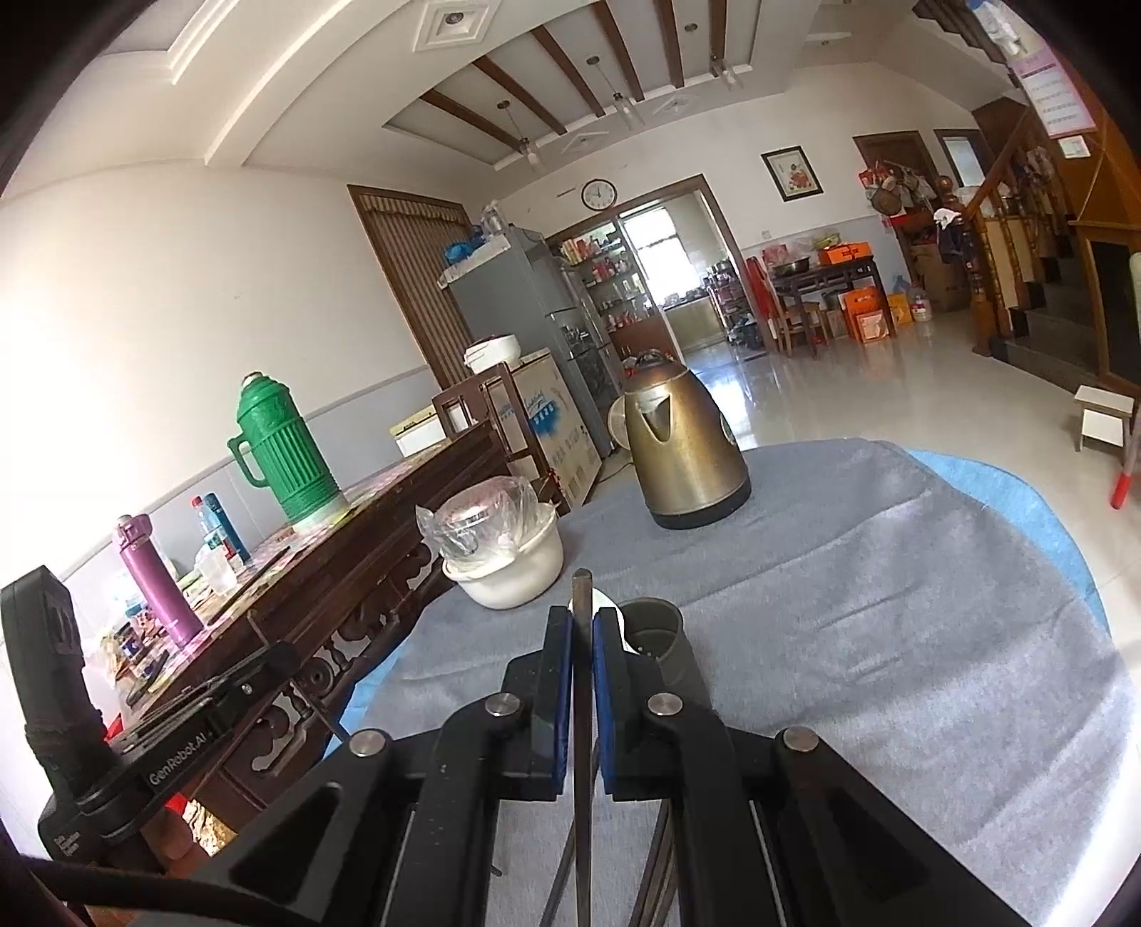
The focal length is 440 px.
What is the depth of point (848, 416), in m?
2.019
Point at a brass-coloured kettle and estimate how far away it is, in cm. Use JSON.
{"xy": [691, 468], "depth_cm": 54.7}
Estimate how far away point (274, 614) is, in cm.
46.9
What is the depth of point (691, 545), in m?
0.544
